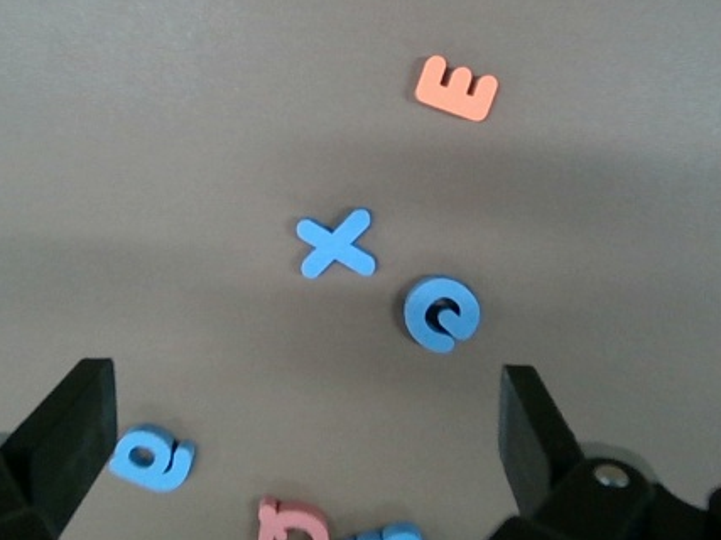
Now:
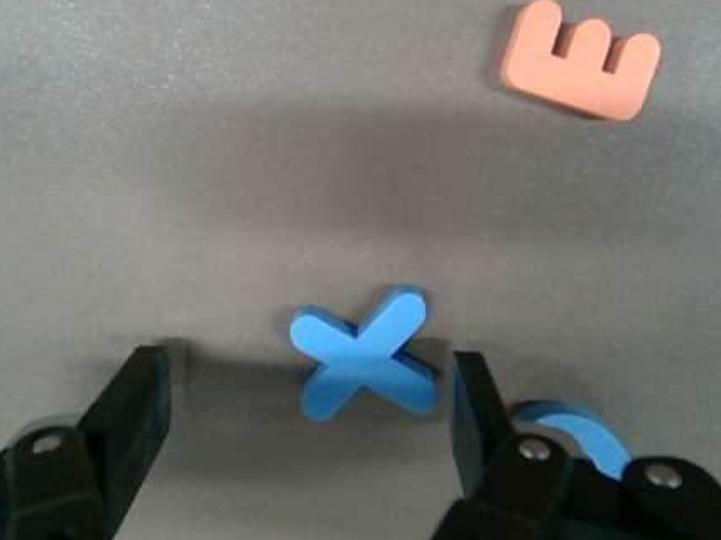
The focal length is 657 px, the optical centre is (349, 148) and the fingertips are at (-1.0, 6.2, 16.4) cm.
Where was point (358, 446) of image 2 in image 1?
[332, 294]
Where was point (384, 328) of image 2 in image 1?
[346, 228]
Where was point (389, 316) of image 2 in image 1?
[349, 222]
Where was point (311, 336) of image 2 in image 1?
[308, 232]
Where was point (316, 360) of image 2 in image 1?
[312, 246]
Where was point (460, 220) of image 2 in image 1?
[390, 172]
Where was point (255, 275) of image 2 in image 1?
[277, 201]
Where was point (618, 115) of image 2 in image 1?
[475, 118]
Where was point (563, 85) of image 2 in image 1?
[445, 101]
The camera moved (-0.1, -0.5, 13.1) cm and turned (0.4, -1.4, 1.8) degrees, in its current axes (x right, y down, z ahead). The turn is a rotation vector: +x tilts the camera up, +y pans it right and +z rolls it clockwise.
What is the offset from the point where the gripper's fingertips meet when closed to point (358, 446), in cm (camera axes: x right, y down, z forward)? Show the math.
In image 1: (332, 294)
Lens distortion: small
With the camera's turn undone = (332, 294) rotated by (-0.4, 1.4, -1.8) degrees = (353, 299)
Parallax in y = 299 - 446 = -147 px
Pixels from centre = 299 - 148 = 151 px
Depth = (focal length · move down - pixels from centre · move ahead) / parallax = (657 · (-0.5) - 151 · 13.1) / (-147) = (-328.5 - 1978.1) / (-147) = -2306.6 / (-147) = 15.7 cm
Right of the camera = (x - centre x) · depth / focal length = (358 - 349) · 15.7 / 657 = 0.2 cm
Down from the camera = (y - centre y) · depth / focal length = (446 - 148) · 15.7 / 657 = 7.1 cm
From the fingertips = (right, down, depth) - fingertips = (0.2, 7.1, 15.7) - (-1.0, 6.2, 16.4) = (1.2, 0.9, -0.7) cm
Between the fingers? yes
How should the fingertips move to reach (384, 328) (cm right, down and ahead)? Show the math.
In image 1: (346, 228)
Lens distortion: small
With the camera's turn undone = (346, 228) rotated by (-0.4, 1.4, -1.8) degrees = (365, 232)
Parallax in y = 232 - 328 = -96 px
Pixels from centre = 232 - 148 = 84 px
Depth = (focal length · move down - pixels from centre · move ahead) / parallax = (657 · (-0.5) - 84 · 13.1) / (-96) = (-328.5 - 1100.4) / (-96) = -1428.9 / (-96) = 14.9 cm
Right of the camera = (x - centre x) · depth / focal length = (384 - 349) · 14.9 / 657 = 0.8 cm
Down from the camera = (y - centre y) · depth / focal length = (328 - 148) · 14.9 / 657 = 4.1 cm
From the fingertips = (right, down, depth) - fingertips = (0.8, 4.1, 14.9) - (-1.0, 6.2, 16.4) = (1.8, -2.1, -1.5) cm
Between the fingers? no
